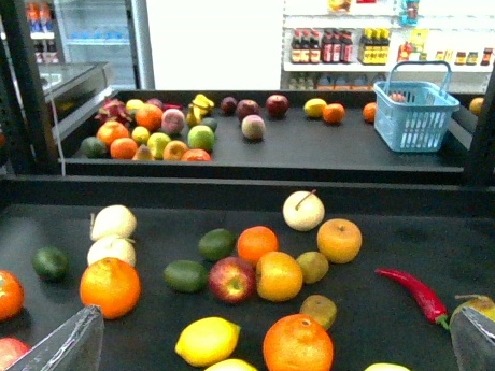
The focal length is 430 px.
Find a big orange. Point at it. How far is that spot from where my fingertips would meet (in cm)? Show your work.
Where the fingertips would meet: at (272, 322), depth ≈ 10.0 cm
Big orange: at (297, 345), depth ≈ 57.5 cm
Ahead = object depth − fingertip depth = 57.5 − 10.0 = 47.5 cm
Right of the fingertips ≈ 7.0 cm
Down from the fingertips ≈ 13.8 cm
Distance = √(ahead² + right² + down²) = √(47.5² + 7.0² + 13.8²) = 50.0 cm
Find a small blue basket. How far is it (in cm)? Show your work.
Pixel: (412, 125)
Edge pixels: (377, 108), (459, 105)
Span in the image = √((459 − 377)² + (108 − 105)²) = 82 px
Physical span ≈ 30.4 cm
Distance = focal length × physical span / span in the image = 430 × 30.4 / 82 = 159.4 cm
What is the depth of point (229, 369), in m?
0.58
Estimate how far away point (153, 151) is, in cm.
140.4
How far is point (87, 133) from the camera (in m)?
1.62
